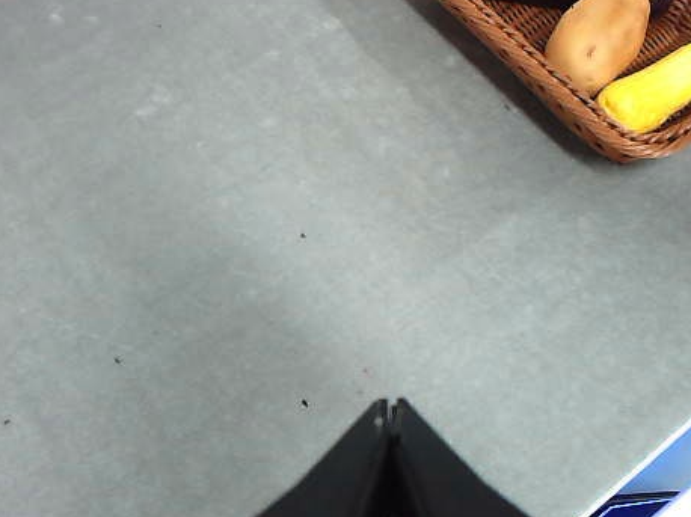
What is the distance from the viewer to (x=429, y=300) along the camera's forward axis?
1.476ft

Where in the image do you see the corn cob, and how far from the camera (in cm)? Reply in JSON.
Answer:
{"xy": [670, 79], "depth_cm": 46.2}

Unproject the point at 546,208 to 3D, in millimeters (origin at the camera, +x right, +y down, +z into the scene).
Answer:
(142, -35, 477)

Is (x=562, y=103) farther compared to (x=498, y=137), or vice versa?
(x=498, y=137)

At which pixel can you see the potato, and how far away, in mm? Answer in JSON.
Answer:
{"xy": [596, 38], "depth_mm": 475}

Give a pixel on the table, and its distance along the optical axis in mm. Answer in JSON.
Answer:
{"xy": [169, 222], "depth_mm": 492}

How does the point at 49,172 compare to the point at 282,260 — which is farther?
the point at 49,172

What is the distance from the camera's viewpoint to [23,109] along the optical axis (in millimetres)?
549

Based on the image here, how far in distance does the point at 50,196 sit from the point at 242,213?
0.453 ft

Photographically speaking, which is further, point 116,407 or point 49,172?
point 49,172

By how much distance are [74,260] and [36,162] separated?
9.3cm

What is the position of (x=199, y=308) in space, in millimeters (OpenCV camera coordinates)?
(-96, 33, 458)

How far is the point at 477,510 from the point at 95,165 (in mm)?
487

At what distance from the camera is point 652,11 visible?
52.6cm

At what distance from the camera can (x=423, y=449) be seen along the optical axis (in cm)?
10.5

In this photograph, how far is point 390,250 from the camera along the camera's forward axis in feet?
1.542

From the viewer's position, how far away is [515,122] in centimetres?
51.3

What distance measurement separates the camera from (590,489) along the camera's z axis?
1.266 feet

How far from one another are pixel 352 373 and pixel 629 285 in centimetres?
19.3

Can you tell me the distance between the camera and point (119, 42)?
22.75 inches
